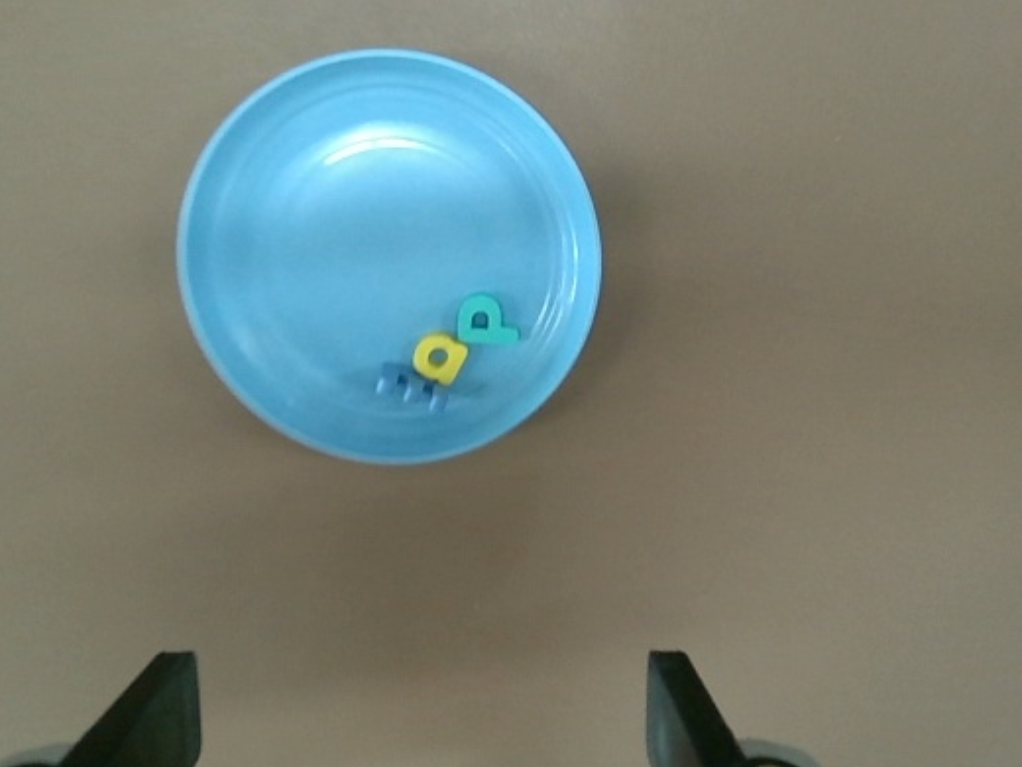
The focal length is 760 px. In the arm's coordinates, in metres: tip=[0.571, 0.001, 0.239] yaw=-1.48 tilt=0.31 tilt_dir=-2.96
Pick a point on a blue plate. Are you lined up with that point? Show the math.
Blue plate: at (382, 185)
Spot straight below the gripper: (437, 322)
Offset right in the image ≈ -0.024 m
Offset up in the image ≈ 0.067 m
Image right, in the arm's axes = (cos(yaw), sin(yaw)) = (cos(-1.48), sin(-1.48)) = (0.091, -0.996)
Image up, in the arm's axes = (-sin(yaw), cos(yaw)) = (0.996, 0.091)
Move = offset right × image right + offset up × image up = -0.024 × (0.091, -0.996) + 0.067 × (0.996, 0.091) = (0.065, 0.030) m
Goal = tip + move = (0.571, 0.001) + (0.065, 0.030) = (0.636, 0.031) m
Length of the move = √(0.065² + 0.030²) = 0.072 m
Lined up (within 0.02 m)? 0.072 ≥ 0.02, so no
